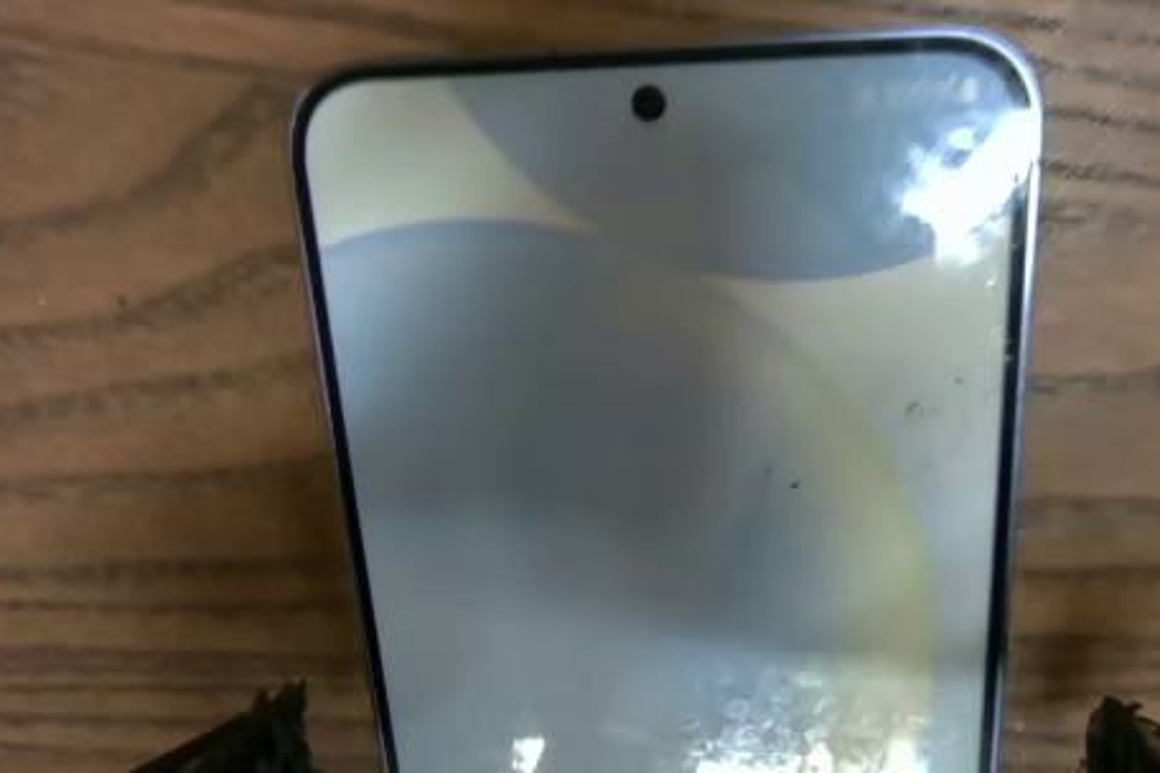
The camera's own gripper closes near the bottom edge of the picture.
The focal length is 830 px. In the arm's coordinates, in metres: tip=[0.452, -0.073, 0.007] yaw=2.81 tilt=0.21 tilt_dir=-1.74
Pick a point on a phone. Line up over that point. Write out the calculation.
Phone: pixel (667, 255)
Going straight down, the gripper lands at: (694, 730)
Offset right in the picture ≈ -0.003 m
Offset up in the picture ≈ 0.056 m
Picture right, in the arm's axes = (cos(yaw), sin(yaw)) = (cos(2.81), sin(2.81)) = (-0.946, 0.326)
Picture up, in the arm's axes = (-sin(yaw), cos(yaw)) = (-0.326, -0.946)
Move = offset right × picture right + offset up × picture up = -0.003 × (-0.946, 0.326) + 0.056 × (-0.326, -0.946) = (-0.015, -0.054) m
Target = tip + move = (0.452, -0.073) + (-0.015, -0.054) = (0.437, -0.127) m
Distance to move = √((-0.015)² + (-0.054)²) = 0.056 m
Lined up to begin with (within 0.02 m)? 0.056 ≥ 0.02, so no
